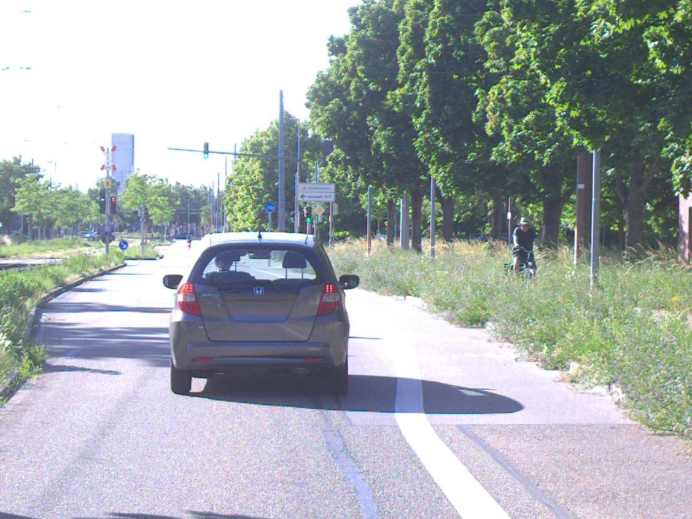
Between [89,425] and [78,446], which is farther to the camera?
[89,425]

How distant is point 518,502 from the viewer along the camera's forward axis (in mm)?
11965

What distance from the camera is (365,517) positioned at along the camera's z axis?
1115 centimetres

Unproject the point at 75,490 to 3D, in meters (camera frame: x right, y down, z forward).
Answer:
(-1.56, 1.32, 12.07)

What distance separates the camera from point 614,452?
14547mm

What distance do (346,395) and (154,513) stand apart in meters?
8.18

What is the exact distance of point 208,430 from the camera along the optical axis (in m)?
15.8

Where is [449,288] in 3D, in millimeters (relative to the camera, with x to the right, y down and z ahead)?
(2004, 549, 40561)

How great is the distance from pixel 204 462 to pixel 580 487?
8.61 feet

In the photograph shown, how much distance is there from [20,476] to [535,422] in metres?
5.23

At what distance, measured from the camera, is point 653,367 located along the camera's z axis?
60.6ft

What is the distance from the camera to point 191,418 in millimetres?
16819

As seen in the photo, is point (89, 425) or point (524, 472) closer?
point (524, 472)

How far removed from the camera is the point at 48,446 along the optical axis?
47.4 ft

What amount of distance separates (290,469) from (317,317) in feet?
17.2

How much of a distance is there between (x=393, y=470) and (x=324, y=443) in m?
1.59

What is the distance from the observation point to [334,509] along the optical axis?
37.4ft

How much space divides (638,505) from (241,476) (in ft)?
8.25

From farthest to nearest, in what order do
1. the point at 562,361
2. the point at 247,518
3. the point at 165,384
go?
1. the point at 562,361
2. the point at 165,384
3. the point at 247,518

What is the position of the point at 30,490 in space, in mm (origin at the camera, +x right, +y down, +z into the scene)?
(-1810, 1316, 12034)

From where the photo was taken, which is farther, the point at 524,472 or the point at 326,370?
the point at 326,370

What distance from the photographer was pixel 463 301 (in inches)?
1473

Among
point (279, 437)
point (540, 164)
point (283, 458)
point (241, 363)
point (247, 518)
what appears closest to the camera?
point (247, 518)
